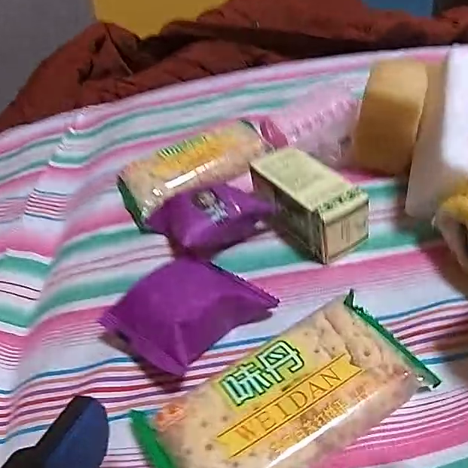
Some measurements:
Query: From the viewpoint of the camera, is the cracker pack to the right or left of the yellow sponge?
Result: left
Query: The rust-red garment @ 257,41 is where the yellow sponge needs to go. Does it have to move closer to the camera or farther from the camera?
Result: farther
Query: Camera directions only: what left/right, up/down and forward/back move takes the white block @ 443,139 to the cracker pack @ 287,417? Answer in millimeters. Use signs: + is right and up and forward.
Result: [-79, -118, -61]
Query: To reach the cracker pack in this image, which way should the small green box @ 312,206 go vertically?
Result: down
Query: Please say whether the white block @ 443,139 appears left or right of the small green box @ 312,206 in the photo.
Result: right
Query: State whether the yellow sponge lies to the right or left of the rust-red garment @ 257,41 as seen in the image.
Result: right
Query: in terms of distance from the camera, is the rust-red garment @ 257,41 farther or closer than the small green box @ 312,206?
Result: farther
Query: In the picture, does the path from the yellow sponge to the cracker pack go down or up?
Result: down
